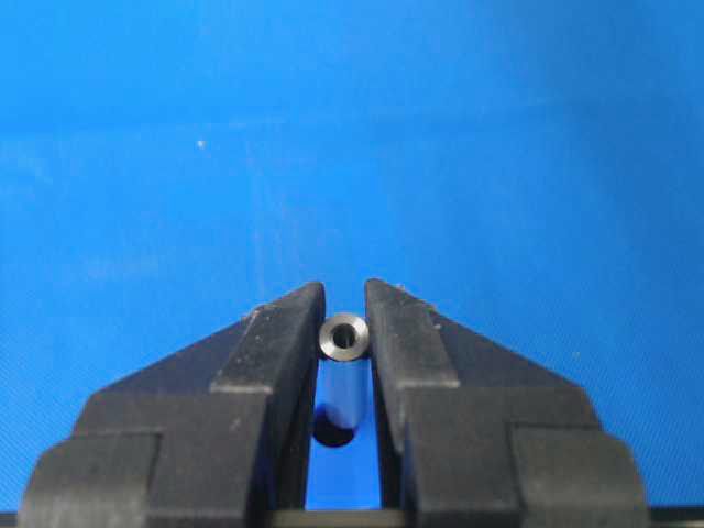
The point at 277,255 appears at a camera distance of 0.27 meters.
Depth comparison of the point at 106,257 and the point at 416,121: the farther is the point at 416,121.
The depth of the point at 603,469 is 0.08 meters.
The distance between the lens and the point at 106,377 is 0.24 meters.
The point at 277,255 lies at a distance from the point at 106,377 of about 0.07 meters.
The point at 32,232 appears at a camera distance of 0.27 meters.
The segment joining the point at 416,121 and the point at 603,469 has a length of 0.24 meters.
